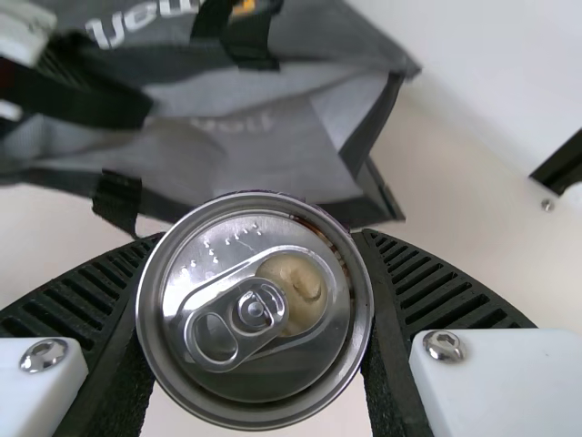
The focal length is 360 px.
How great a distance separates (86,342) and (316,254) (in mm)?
53

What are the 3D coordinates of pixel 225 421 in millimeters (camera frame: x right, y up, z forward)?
(-15, -46, 79)

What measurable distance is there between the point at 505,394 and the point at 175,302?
0.223 ft

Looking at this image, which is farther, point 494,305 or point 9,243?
point 9,243

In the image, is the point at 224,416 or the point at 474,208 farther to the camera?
the point at 474,208

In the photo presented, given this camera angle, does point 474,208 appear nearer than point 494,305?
No

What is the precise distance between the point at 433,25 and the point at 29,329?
0.44m

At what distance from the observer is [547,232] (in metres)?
0.40

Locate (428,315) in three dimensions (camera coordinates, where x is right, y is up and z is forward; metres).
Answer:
(0.030, -0.021, 0.078)

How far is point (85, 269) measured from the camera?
9.0cm

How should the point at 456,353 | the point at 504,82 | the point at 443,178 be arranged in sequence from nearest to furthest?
the point at 456,353 → the point at 504,82 → the point at 443,178

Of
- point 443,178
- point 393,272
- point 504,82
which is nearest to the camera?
point 393,272

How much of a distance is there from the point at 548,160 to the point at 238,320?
0.44m

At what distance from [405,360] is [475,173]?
41.9 cm

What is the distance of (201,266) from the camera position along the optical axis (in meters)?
0.09

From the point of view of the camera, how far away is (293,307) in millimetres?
84

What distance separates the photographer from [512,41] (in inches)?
13.16

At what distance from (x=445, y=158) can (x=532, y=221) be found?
0.12m

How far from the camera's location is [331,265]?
0.09 m

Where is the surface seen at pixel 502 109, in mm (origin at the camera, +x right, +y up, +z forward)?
(233, 119, 391)

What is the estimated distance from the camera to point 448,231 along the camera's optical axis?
0.40 meters

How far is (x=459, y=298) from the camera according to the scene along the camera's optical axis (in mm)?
80

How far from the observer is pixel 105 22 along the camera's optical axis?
0.30 meters
